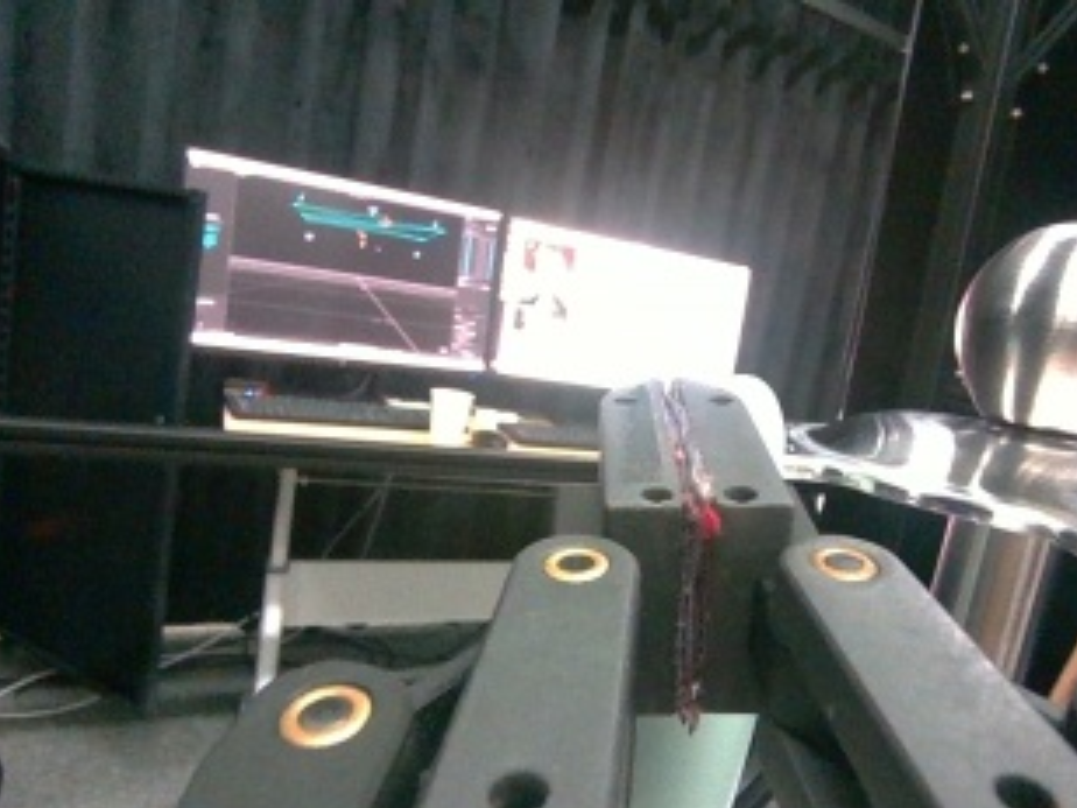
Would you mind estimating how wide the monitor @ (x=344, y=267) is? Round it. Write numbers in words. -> thirty-four centimetres
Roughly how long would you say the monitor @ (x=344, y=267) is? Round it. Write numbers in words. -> fifty-four centimetres
